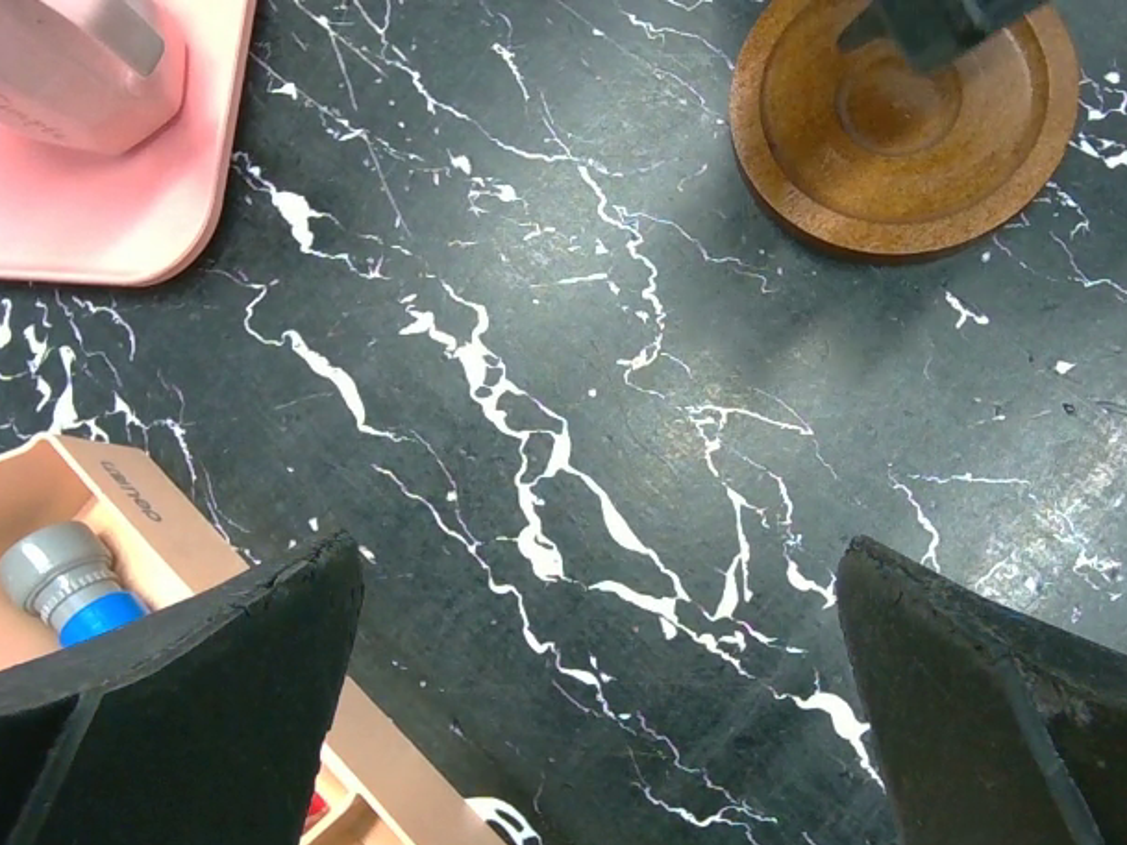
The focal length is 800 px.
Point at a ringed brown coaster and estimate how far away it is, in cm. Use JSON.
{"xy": [892, 156], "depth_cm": 26.0}
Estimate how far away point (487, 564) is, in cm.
27.6
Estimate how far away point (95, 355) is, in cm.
31.5
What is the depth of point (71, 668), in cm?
8.2
